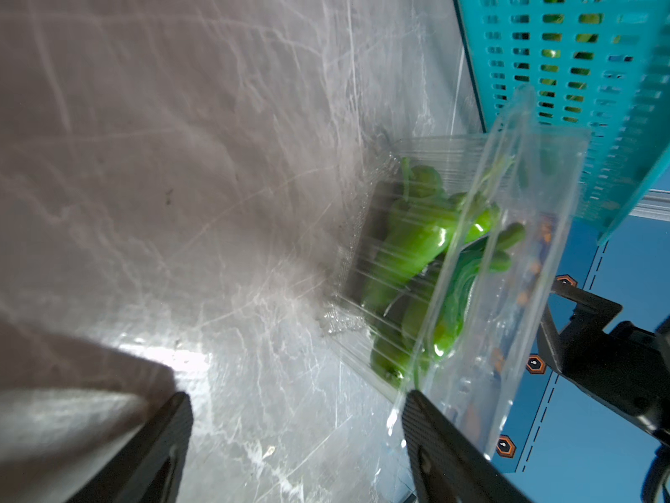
Would point (202, 265) be more than 10 cm from the camera in this shot? (Y/N) N
Please tell me the depth of point (239, 393) as seen from the camera. approx. 11.6 cm
Point (386, 93) closer than 30 cm to the lens? (Y/N) Y
Is point (196, 321) less than 17 cm from the camera? (Y/N) Y
In terms of distance from the camera, does point (164, 475) exceed point (499, 90)? (Y/N) N
Tell me the distance from the viewpoint to point (118, 318). approx. 7.0 cm
